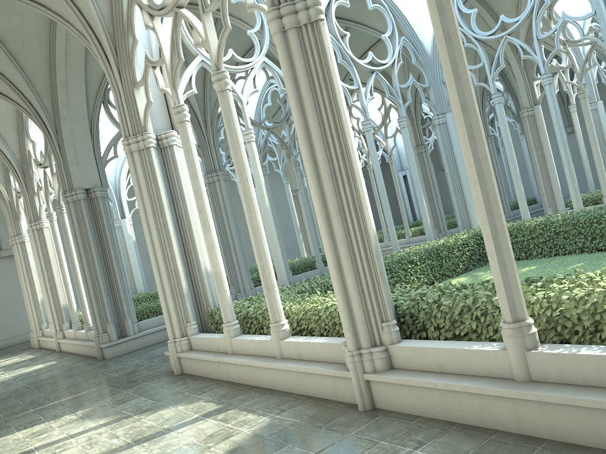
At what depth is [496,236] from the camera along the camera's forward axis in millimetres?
3980

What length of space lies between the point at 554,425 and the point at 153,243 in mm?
6819

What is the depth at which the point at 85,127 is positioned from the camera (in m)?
12.7

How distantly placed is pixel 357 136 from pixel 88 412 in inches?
704

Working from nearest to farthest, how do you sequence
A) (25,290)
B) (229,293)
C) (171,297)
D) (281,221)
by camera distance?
1. (229,293)
2. (171,297)
3. (25,290)
4. (281,221)

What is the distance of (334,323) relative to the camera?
6408 mm

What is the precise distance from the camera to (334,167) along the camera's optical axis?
517cm

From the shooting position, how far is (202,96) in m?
14.6

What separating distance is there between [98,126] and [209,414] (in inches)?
373

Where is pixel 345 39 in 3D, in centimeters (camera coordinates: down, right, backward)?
(-440, 101, -1230)

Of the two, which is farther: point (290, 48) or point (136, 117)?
point (136, 117)

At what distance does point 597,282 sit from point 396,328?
5.84 feet

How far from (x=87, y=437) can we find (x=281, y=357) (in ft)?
8.36

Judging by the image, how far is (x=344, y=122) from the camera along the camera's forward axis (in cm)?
511

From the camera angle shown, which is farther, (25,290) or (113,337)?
(25,290)

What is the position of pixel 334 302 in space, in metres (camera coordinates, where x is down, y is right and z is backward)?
(0.92, 0.38, -6.37)

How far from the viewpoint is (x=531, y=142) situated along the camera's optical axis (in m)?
16.8

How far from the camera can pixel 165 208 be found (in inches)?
346

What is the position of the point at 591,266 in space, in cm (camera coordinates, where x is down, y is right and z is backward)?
(70, 511, -929)

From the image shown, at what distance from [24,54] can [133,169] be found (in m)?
5.01

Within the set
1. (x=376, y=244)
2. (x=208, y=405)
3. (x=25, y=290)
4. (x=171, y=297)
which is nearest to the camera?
(x=376, y=244)

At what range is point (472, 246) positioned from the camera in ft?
40.7
